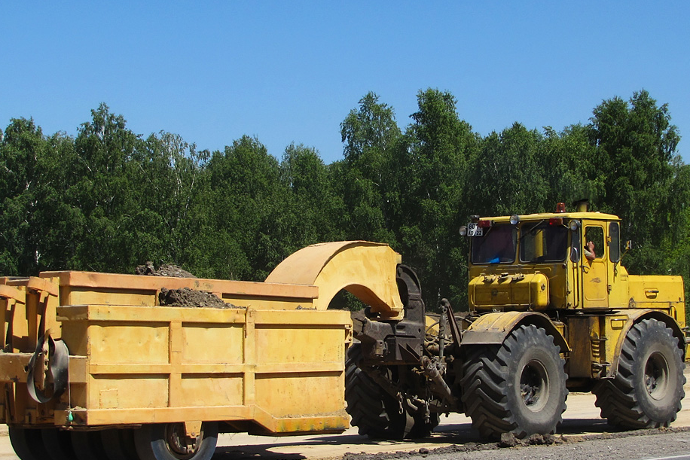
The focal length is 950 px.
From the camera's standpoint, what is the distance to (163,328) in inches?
374

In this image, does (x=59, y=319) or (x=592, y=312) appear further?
(x=592, y=312)

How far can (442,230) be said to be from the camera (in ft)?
159

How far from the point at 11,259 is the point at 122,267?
5610mm

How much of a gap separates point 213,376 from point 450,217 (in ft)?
128

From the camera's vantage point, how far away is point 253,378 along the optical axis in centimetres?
1020

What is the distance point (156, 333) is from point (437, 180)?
138ft

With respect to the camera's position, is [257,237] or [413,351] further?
[257,237]

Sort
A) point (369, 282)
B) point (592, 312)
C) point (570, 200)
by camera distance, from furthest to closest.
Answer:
point (570, 200)
point (592, 312)
point (369, 282)

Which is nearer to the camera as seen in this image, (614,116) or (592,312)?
(592,312)

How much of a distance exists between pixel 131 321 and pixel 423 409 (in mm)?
5686

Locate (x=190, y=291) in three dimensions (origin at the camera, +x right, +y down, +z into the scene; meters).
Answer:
(-1.67, 0.67, 10.15)

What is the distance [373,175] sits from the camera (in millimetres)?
57775

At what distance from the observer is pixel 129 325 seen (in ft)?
30.2

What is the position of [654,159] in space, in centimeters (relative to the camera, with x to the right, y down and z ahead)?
(1435, -324, 4442)

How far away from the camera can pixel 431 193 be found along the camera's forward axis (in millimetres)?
51367

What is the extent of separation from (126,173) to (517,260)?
103 ft

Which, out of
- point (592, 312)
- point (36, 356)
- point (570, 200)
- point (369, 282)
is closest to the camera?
point (36, 356)

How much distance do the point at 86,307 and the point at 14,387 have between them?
4.52 feet

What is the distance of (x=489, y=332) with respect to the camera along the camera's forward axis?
12.5 metres

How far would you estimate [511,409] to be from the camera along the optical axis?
12.4 metres

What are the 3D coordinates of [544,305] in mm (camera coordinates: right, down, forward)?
(2907, 1097, 13816)

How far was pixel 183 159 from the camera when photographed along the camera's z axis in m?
45.4
